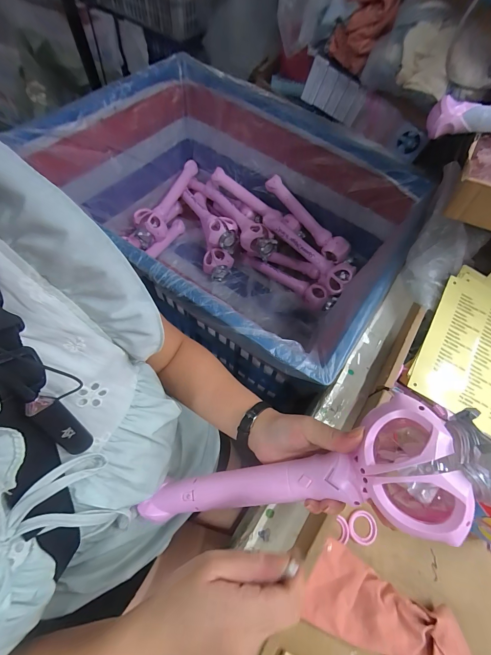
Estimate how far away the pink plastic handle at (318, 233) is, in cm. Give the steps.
Opposite edges: (265, 182), (347, 259)
Real span ≈ 34.5 cm
Apparent span = sqrt((347 - 265)^2 + (259 - 182)^2) = 112 px
Focal length ≈ 280 px
Depth = focal length * real span / apparent span = 280 * 34.5 / 112 = 86.2 cm
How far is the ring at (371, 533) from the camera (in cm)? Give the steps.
Opposite edges: (362, 509), (362, 546)
Real span ≈ 4.6 cm
Apparent span = 546 - 509 = 37 px
Depth = focal length * real span / apparent span = 280 * 4.6 / 37 = 34.8 cm
